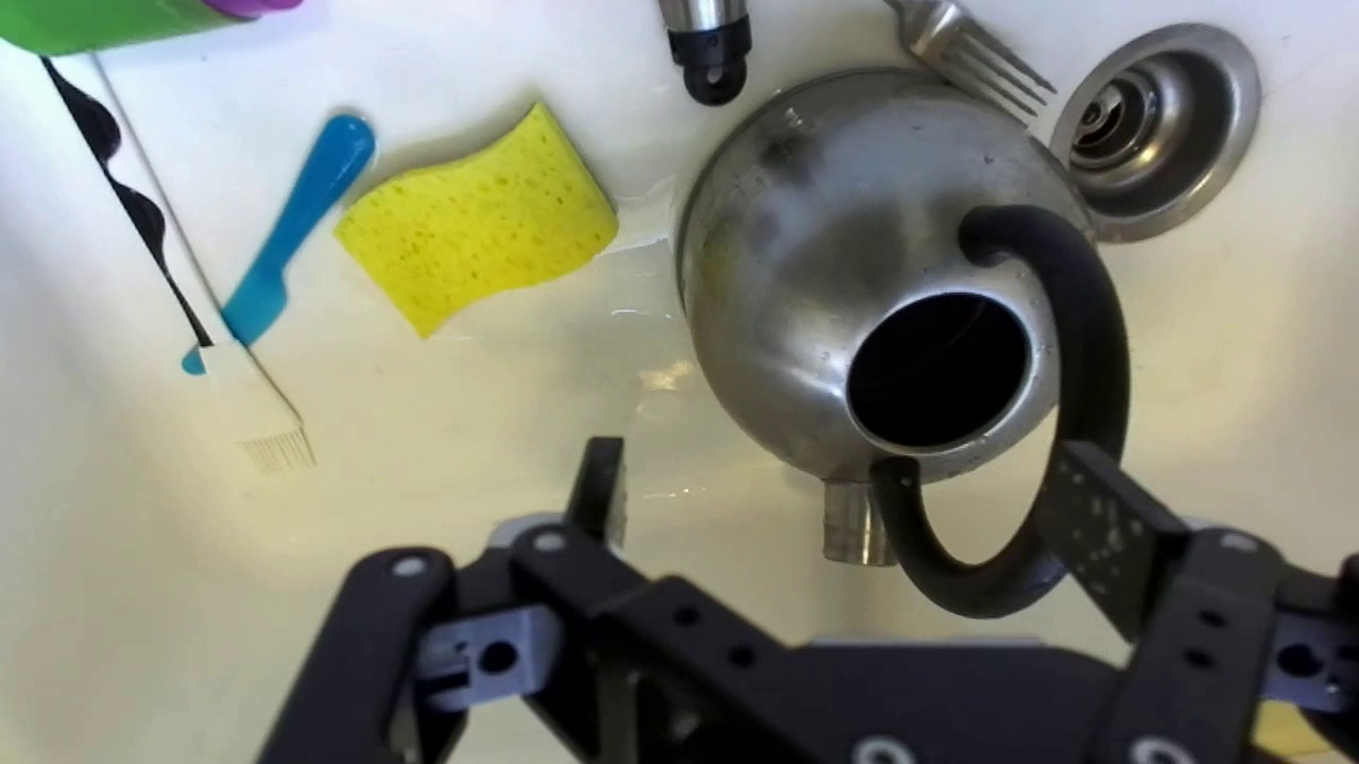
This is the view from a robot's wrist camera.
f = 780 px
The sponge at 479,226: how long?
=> Approx. 12.0cm
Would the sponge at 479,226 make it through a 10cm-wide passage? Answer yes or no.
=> Yes
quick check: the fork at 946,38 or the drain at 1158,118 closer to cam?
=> The fork
